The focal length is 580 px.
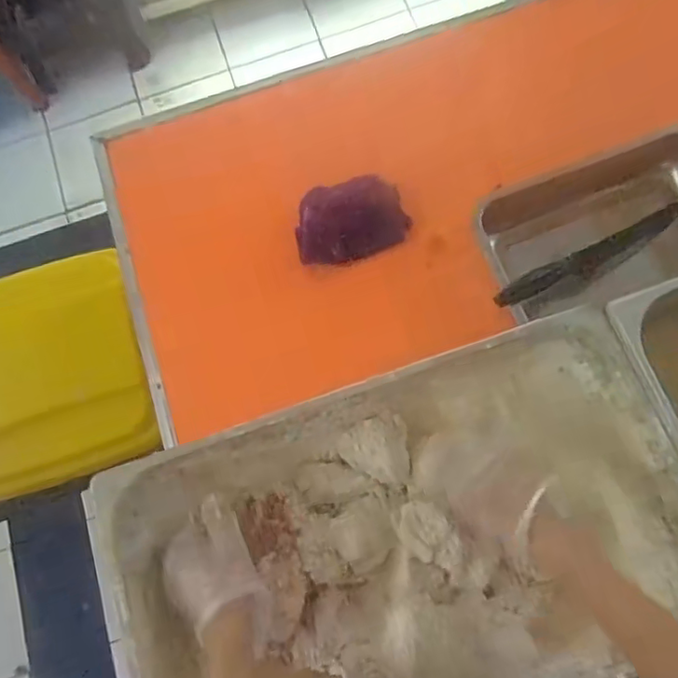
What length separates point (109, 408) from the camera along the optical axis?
51.25 inches

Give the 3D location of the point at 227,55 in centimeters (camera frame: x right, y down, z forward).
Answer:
(-37.8, -96.2, 202.3)

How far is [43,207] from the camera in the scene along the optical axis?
205.8 cm

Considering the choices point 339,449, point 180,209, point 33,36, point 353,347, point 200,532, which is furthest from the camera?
point 33,36

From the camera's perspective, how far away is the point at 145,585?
549mm

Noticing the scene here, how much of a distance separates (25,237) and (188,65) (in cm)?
79.6

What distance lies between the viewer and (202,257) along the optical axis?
0.927m

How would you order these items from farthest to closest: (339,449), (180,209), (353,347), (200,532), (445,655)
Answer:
(180,209) > (353,347) > (339,449) > (200,532) > (445,655)

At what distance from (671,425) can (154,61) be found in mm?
2029

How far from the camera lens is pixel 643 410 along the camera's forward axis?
533 mm

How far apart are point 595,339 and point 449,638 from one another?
0.310m

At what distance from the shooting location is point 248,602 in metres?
0.514

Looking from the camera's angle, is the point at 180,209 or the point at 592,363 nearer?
the point at 592,363

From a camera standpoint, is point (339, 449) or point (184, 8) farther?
point (184, 8)

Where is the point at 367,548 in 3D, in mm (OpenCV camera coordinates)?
(29, 206, 561)

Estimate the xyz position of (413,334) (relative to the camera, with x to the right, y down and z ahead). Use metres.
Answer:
(0.103, -0.005, 0.789)

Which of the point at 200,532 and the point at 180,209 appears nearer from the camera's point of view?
the point at 200,532

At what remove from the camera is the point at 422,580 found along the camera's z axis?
556mm

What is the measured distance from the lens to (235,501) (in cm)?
63.7

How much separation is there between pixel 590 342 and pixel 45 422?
1070 millimetres

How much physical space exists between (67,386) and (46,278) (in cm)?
22.9

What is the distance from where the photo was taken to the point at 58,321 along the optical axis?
1.248m

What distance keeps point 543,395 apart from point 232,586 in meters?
0.391
